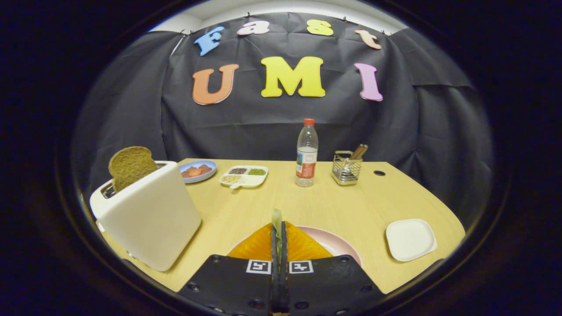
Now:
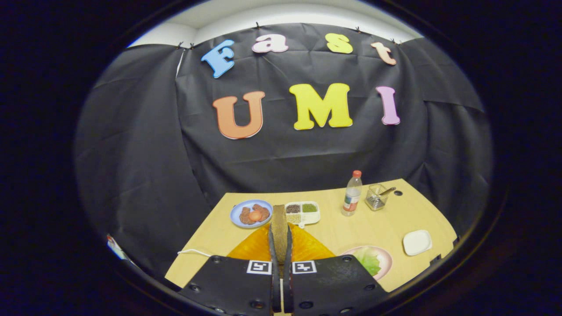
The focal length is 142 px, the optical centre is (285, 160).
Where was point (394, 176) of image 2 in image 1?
[377, 159]
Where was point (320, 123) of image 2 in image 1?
[289, 91]
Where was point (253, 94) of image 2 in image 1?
[229, 66]
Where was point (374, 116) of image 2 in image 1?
[351, 90]
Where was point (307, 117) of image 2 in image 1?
[275, 85]
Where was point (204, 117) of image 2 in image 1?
[183, 86]
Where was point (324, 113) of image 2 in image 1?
[293, 82]
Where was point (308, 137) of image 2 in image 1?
[275, 104]
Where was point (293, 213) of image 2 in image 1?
[235, 174]
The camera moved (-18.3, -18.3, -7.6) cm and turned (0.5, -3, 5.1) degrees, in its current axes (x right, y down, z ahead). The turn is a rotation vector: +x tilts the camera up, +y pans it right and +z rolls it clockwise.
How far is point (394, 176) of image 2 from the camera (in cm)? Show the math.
Same point in image 1: (377, 159)
Lens distortion: too large to triangulate
Estimated depth ≈ 83.1 cm
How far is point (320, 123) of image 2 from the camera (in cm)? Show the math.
Same point in image 1: (289, 91)
Lens distortion: too large to triangulate
Estimated depth ≈ 75.8 cm
